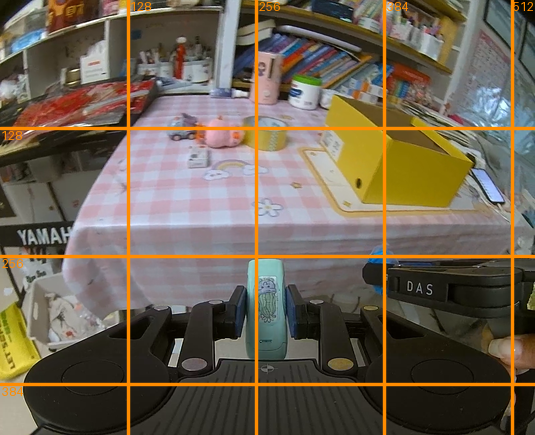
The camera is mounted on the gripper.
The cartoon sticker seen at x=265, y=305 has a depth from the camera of 5.3 inches.
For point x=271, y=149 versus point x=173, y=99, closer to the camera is point x=271, y=149.
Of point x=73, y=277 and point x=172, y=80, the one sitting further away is point x=172, y=80.
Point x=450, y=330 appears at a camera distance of 38.4 inches.
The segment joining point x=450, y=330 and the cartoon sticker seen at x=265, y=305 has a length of 53.1 inches.
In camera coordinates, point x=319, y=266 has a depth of 15.7 inches.
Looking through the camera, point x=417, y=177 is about 14.2 inches away.
